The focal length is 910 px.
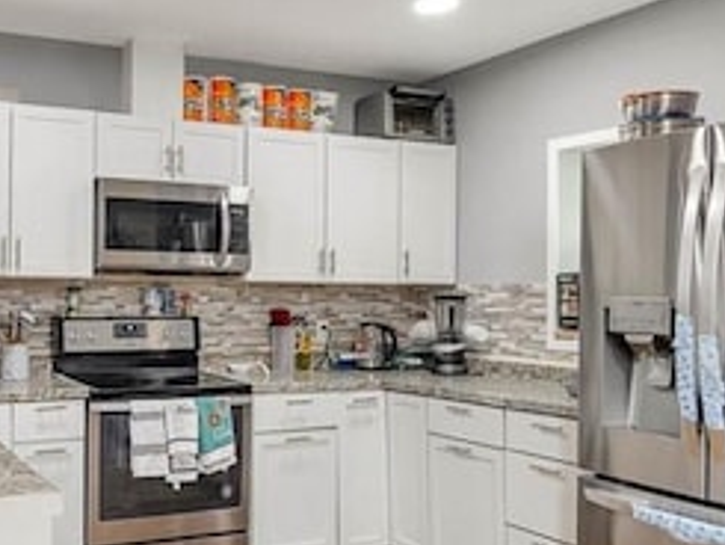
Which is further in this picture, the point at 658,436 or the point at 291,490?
the point at 291,490

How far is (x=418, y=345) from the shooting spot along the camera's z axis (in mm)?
4959

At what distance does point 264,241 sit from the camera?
439 cm

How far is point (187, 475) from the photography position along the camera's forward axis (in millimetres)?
3669

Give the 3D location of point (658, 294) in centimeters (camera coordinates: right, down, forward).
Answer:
(82, 8, 289)

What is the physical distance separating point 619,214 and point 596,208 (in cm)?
11

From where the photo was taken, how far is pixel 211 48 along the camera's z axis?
4.47 m

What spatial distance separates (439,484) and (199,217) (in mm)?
1575

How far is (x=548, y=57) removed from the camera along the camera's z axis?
15.1 feet

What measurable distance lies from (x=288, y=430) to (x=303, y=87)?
6.32 ft

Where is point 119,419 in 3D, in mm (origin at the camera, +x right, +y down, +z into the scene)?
(-984, 594, 3550)

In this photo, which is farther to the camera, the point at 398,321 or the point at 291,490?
the point at 398,321

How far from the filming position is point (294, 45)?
177 inches

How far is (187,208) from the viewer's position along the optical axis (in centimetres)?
408

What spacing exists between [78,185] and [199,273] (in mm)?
677

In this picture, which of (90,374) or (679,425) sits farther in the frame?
(90,374)

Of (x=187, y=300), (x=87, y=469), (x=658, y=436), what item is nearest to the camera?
(x=658, y=436)

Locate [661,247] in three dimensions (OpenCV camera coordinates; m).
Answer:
(0.82, -0.05, 2.88)

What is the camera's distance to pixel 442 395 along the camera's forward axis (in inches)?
157

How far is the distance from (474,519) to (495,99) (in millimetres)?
2149

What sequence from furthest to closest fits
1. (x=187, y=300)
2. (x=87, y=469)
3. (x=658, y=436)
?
(x=187, y=300) → (x=87, y=469) → (x=658, y=436)

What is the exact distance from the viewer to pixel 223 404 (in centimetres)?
379

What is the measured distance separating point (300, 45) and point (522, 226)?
1.36m
